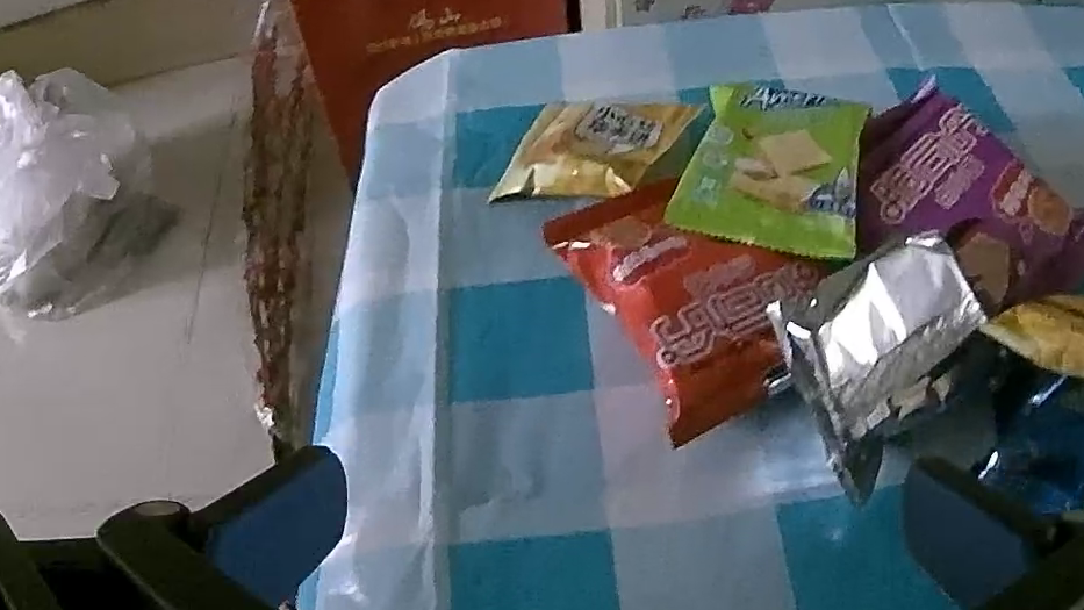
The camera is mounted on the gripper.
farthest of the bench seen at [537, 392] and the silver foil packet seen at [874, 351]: bench
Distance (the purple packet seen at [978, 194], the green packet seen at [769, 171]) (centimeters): 8.6
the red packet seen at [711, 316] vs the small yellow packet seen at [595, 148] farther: small yellow packet
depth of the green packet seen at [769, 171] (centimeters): 32.5
